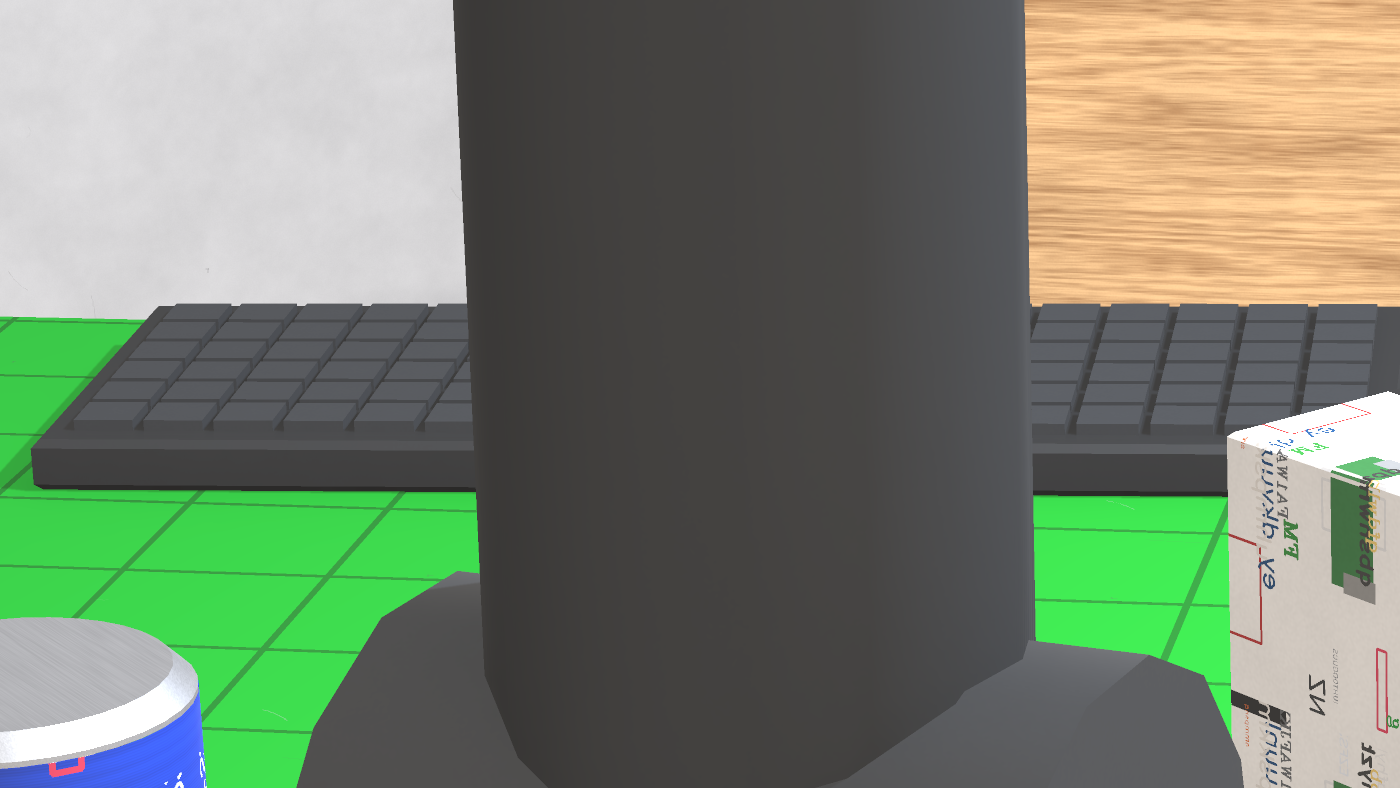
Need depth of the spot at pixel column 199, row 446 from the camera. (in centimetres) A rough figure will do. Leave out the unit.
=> 141
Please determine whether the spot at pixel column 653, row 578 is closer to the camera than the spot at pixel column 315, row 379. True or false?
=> true
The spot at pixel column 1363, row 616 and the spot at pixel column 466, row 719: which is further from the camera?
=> spot at pixel column 1363, row 616
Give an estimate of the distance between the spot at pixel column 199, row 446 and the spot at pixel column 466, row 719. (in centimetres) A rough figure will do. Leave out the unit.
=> 77
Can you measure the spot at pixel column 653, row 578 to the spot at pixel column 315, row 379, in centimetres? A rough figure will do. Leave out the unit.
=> 83
